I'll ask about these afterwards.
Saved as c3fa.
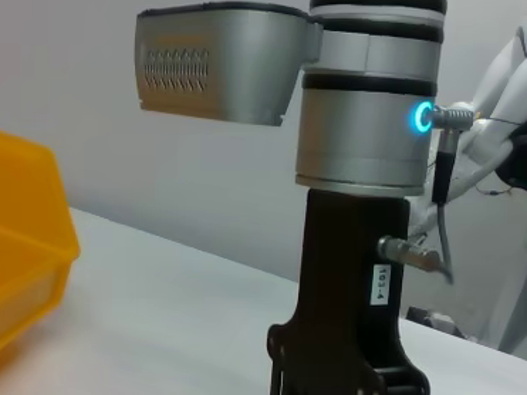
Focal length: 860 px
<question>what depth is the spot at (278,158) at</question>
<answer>I'd estimate 0.840 m.</answer>
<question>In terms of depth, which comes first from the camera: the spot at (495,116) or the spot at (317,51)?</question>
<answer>The spot at (317,51), by the look of it.</answer>
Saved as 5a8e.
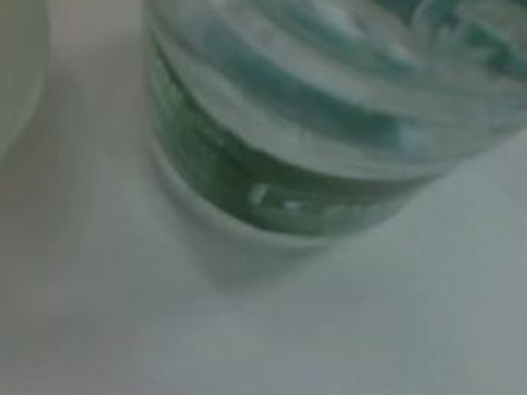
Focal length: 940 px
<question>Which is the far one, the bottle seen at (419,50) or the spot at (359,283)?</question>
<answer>Farther: the spot at (359,283)</answer>
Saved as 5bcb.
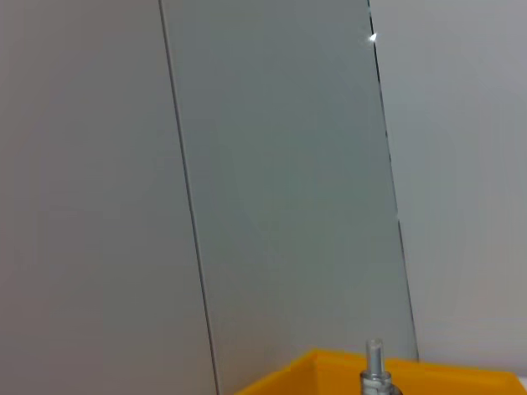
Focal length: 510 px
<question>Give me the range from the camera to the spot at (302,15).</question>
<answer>Around 0.600 m.</answer>
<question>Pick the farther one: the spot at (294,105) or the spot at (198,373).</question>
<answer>My answer is the spot at (294,105).</answer>
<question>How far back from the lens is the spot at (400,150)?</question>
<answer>Close to 0.728 m.</answer>
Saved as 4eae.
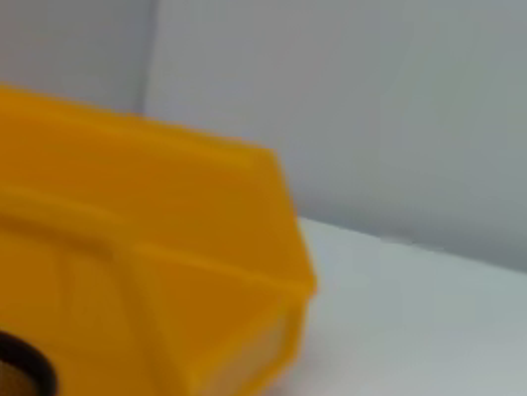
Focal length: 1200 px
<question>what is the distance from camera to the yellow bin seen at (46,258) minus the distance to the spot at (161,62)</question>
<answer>Roughly -0.446 m.</answer>
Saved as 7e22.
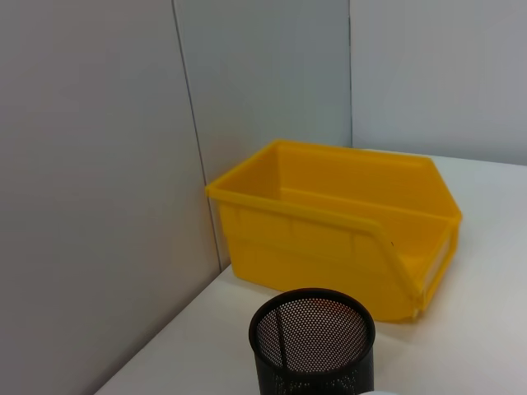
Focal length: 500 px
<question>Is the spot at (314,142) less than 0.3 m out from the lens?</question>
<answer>Nope</answer>
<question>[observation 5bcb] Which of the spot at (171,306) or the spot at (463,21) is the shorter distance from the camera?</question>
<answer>The closer one is the spot at (171,306).</answer>
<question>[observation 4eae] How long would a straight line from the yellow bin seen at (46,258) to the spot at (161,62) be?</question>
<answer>Estimated: 0.463 m.</answer>
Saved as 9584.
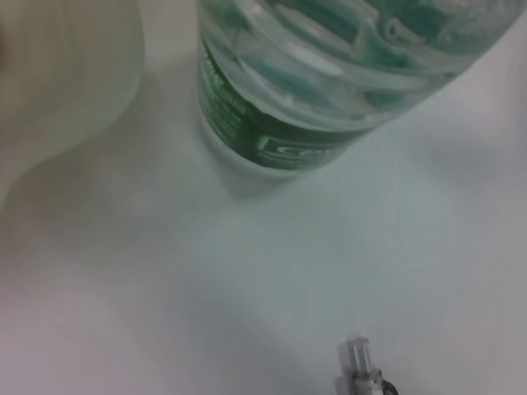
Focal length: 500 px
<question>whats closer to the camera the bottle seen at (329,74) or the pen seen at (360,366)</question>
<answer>I'd say the bottle.</answer>
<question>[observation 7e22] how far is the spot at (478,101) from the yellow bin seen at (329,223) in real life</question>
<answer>Estimated: 0.448 m.</answer>
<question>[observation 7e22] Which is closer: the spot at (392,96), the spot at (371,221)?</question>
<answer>The spot at (371,221) is nearer.</answer>
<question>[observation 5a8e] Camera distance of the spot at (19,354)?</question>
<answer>Somewhere near 0.193 m.</answer>
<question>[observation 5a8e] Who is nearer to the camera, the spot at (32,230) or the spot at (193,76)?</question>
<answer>Should be the spot at (193,76).</answer>
